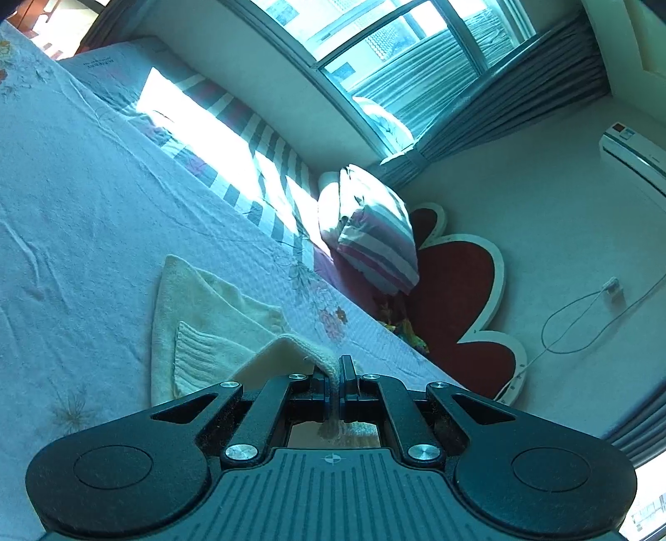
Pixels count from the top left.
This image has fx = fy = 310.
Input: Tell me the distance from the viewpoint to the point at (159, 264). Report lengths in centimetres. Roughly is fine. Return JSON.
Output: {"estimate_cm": 25}
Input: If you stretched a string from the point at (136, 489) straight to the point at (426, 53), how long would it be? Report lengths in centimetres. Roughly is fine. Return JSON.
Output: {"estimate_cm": 214}
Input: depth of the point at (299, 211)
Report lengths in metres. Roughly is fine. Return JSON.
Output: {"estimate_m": 1.27}
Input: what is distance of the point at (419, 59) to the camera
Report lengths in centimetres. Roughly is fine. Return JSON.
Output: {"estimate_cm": 149}
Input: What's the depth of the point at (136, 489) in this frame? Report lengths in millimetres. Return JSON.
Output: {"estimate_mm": 41}
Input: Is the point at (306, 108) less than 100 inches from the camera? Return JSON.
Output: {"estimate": true}
